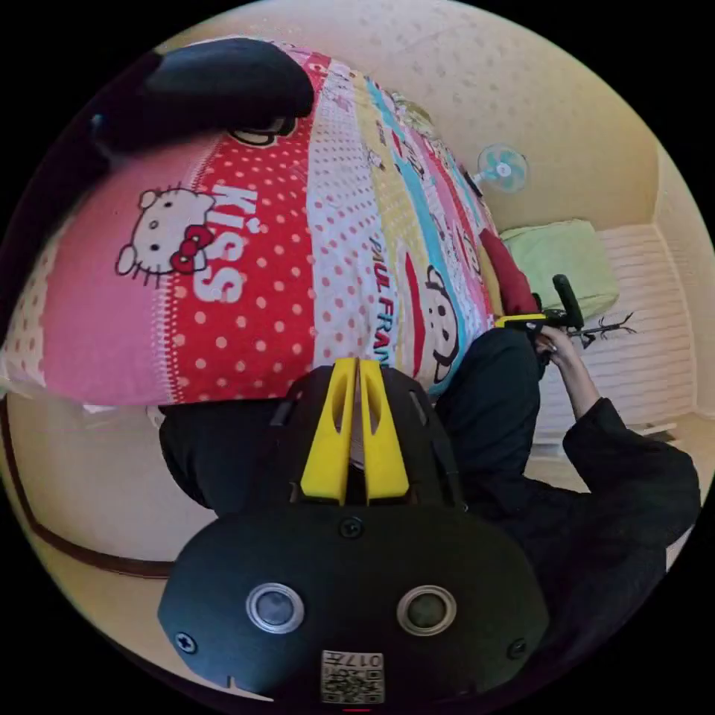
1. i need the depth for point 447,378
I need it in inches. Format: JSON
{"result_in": 19.4}
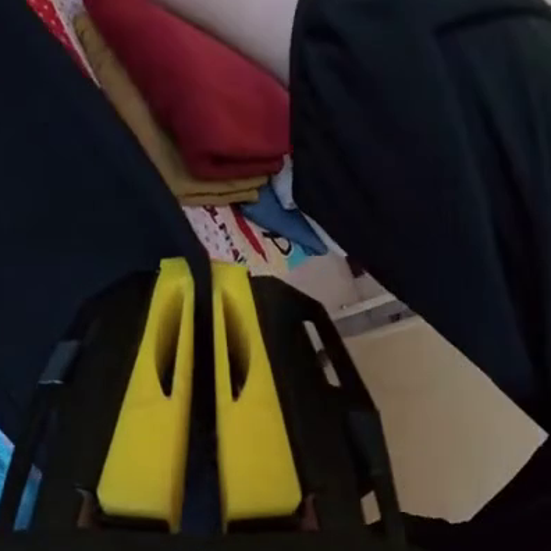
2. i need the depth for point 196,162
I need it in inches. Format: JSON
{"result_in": 20.3}
